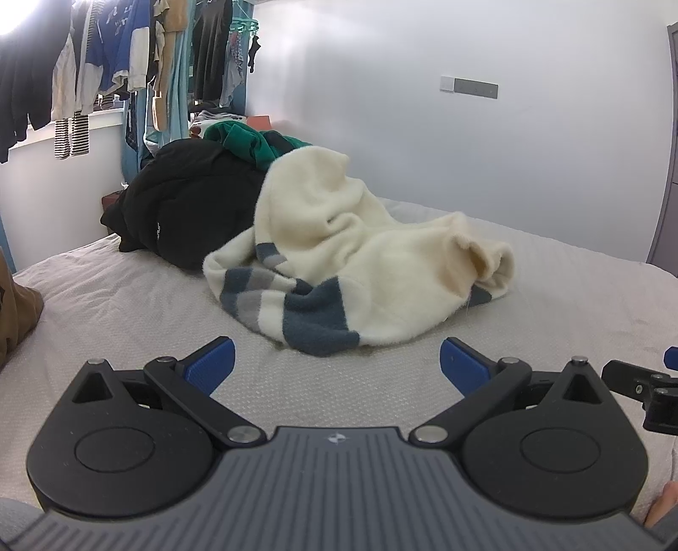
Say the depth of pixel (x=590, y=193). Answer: ~51.7 in
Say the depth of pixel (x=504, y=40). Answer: ~49.2 in
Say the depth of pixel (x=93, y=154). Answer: ~64.0 in
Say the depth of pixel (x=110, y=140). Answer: ~67.6 in
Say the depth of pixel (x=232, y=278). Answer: ~18.1 in
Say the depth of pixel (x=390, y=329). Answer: ~16.1 in
